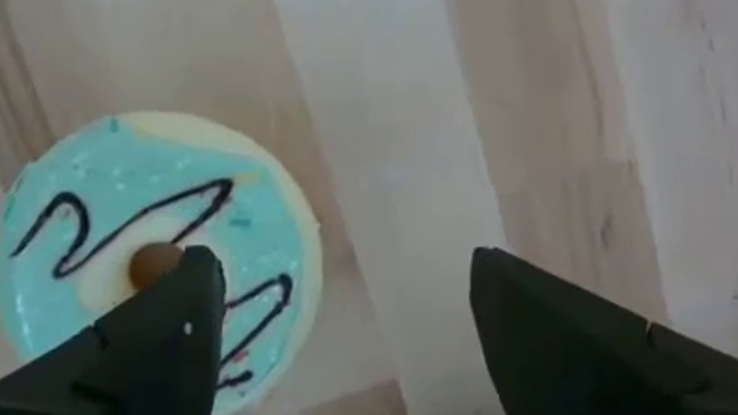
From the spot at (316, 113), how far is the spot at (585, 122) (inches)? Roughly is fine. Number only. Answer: 3
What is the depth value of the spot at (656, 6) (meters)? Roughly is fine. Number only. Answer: 0.18
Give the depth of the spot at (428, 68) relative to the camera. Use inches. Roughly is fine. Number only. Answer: 7
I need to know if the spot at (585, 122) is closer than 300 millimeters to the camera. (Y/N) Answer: Y
